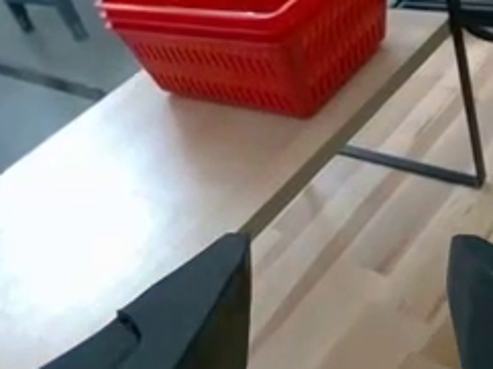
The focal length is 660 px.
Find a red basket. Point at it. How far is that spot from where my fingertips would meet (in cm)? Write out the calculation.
Where the fingertips would meet: at (363, 267), depth ≈ 11.0 cm
Red basket: at (249, 17), depth ≈ 34.2 cm
Forward = object depth − fingertip depth = 34.2 − 11.0 = 23.2 cm
Right of the fingertips ≈ -3.7 cm
Down from the fingertips ≈ -8.9 cm
Total distance = √(forward² + right² + down²) = √(23.2² + (-3.7)² + (-8.9)²) = 25.1 cm
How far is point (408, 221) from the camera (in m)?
0.502
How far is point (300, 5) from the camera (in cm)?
34.1
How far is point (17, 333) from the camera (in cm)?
30.2
